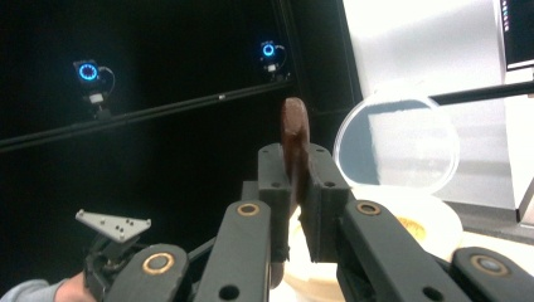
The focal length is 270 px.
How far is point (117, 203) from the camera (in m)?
1.125
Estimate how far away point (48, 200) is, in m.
0.999
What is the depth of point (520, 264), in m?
0.403
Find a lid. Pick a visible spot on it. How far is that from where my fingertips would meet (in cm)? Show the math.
Where the fingertips would meet: pixel (288, 166), depth ≈ 11.2 cm
Lid: pixel (397, 145), depth ≈ 34.0 cm
Forward = object depth - fingertip depth = 34.0 - 11.2 = 22.8 cm
Right of the fingertips ≈ 15.4 cm
Down from the fingertips ≈ -1.3 cm
Total distance = √(forward² + right² + down²) = √(22.8² + 15.4² + (-1.3)²) = 27.5 cm
